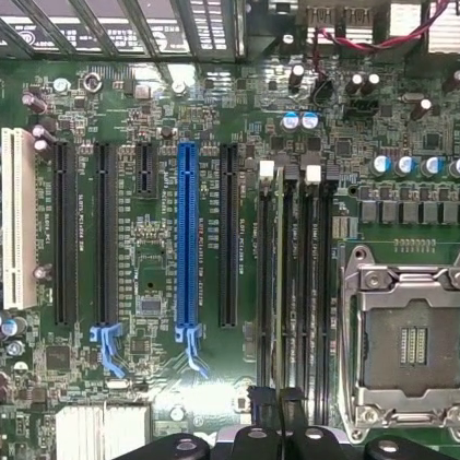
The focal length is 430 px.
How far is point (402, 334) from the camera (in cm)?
22.1
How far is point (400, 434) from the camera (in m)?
0.23
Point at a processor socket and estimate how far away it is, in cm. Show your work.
Position in the image: (414, 360)
Edge pixels: (416, 267), (416, 426)
Size in the image = 426 - 267 = 159 px
Physical size ≈ 8.3 cm
Distance from the camera = focal length × physical size / size in the image = 430 × 8.3 / 159 = 22.4 cm
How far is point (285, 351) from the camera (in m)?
0.22
